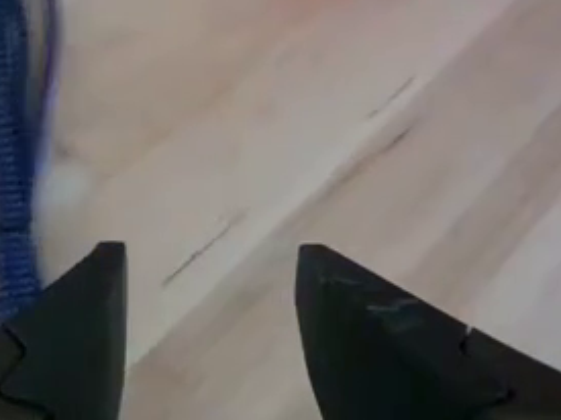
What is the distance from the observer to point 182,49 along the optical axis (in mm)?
187

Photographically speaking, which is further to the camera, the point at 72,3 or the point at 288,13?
the point at 288,13

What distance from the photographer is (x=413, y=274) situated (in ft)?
0.769

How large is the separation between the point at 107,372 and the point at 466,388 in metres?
0.041

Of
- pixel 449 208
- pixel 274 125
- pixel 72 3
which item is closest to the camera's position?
pixel 72 3

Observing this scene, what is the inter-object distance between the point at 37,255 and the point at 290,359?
0.086 meters

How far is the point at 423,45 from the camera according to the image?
0.234m

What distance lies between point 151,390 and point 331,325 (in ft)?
0.351

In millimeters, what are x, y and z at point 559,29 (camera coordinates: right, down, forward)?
(104, -69, 270)

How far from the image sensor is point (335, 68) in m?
0.216

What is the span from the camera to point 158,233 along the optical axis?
185 mm

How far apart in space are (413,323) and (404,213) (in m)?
0.153

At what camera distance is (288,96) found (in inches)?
8.14

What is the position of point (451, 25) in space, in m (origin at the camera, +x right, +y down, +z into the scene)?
(0.058, -0.065, 0.241)

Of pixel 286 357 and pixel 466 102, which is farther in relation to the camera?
pixel 466 102

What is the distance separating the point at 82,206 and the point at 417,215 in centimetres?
11.5

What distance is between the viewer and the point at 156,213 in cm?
18.5

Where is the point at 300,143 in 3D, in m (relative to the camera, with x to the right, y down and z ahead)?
(0.005, -0.021, 0.209)

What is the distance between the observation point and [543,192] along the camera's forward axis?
0.266 meters

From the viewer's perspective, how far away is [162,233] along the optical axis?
186 millimetres

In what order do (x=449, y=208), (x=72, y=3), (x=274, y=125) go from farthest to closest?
1. (x=449, y=208)
2. (x=274, y=125)
3. (x=72, y=3)

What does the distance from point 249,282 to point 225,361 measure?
0.024 metres

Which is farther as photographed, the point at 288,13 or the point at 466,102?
the point at 466,102
